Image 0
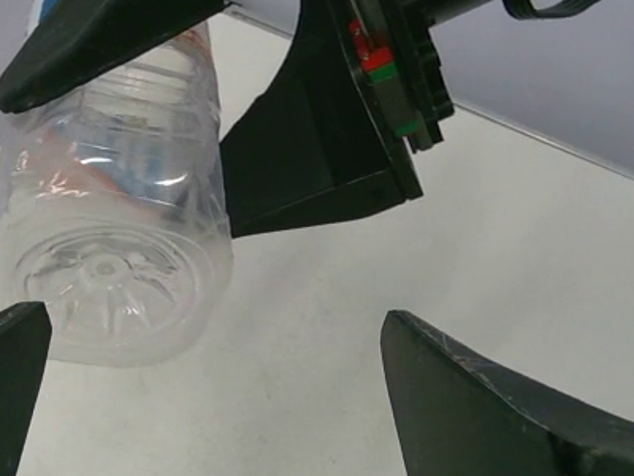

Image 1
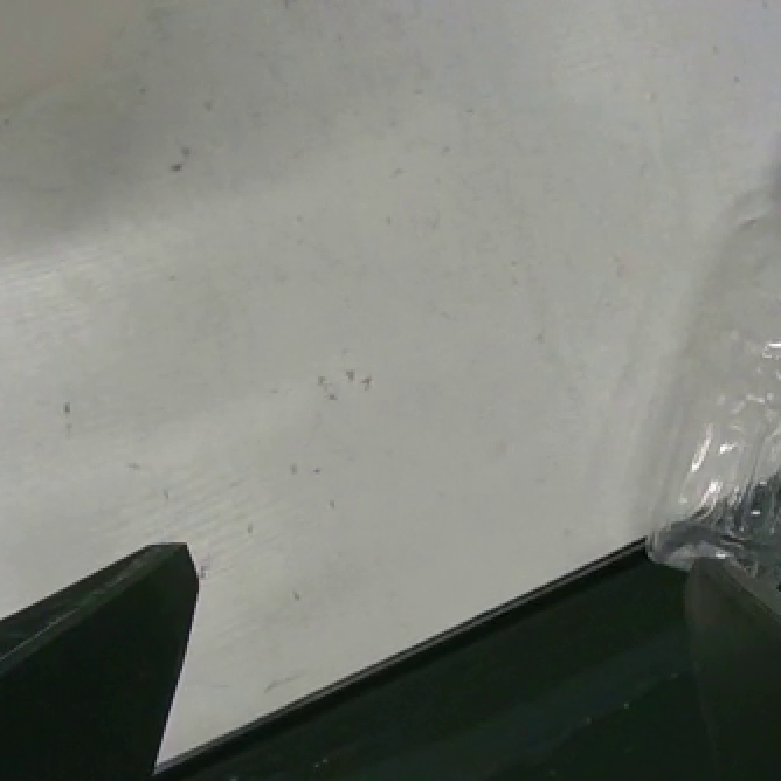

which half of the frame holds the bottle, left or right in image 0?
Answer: left
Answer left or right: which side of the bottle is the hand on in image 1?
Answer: left
